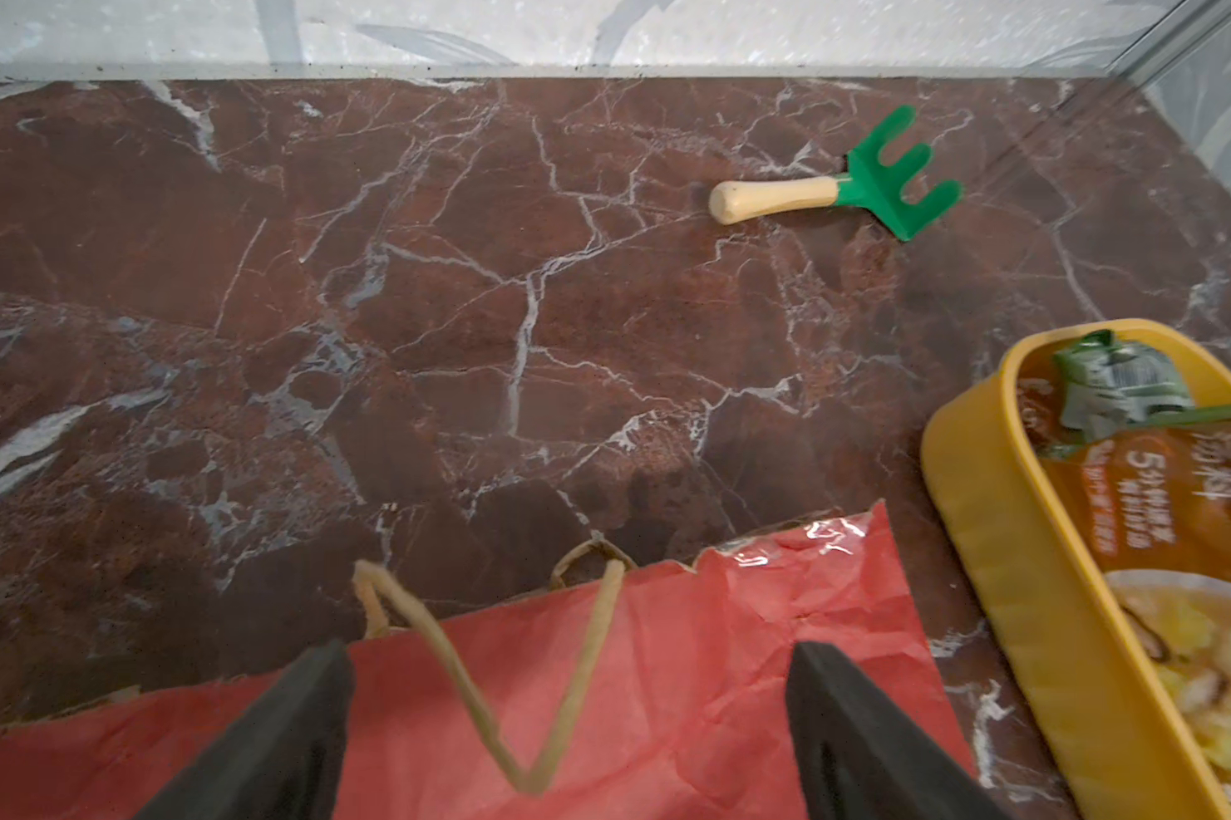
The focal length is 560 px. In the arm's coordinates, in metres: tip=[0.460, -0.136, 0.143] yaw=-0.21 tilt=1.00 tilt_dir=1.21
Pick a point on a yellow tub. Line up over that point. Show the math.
Yellow tub: at (1144, 784)
Where the gripper would land: (503, 683)
Error right in the picture ≈ 0.238 m
Error up in the picture ≈ -0.030 m
Picture right, in the arm's axes = (cos(yaw), sin(yaw)) = (cos(-0.21), sin(-0.21)) = (0.978, -0.208)
Picture up, in the arm's axes = (-sin(yaw), cos(yaw)) = (0.208, 0.978)
Move = error right × picture right + error up × picture up = 0.238 × (0.978, -0.208) + (-0.030) × (0.208, 0.978) = (0.227, -0.079) m
New position = tip + move = (0.460, -0.136) + (0.227, -0.079) = (0.687, -0.215) m
Distance to move = √(0.227² + (-0.079)²) = 0.240 m
Lined up before the move (within 0.02 m)? 0.240 ≥ 0.02, so no
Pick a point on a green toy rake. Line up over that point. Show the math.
Green toy rake: at (872, 182)
Where the gripper would land: (503, 683)
Error right in the picture ≈ 0.236 m
Error up in the picture ≈ 0.277 m
Picture right, in the arm's axes = (cos(yaw), sin(yaw)) = (cos(-0.21), sin(-0.21)) = (0.978, -0.208)
Picture up, in the arm's axes = (-sin(yaw), cos(yaw)) = (0.208, 0.978)
Move = error right × picture right + error up × picture up = 0.236 × (0.978, -0.208) + 0.277 × (0.208, 0.978) = (0.288, 0.222) m
New position = tip + move = (0.460, -0.136) + (0.288, 0.222) = (0.748, 0.086) m
Distance to move = √(0.288² + 0.222²) = 0.364 m
Lined up before the move (within 0.02 m)? 0.364 ≥ 0.02, so no
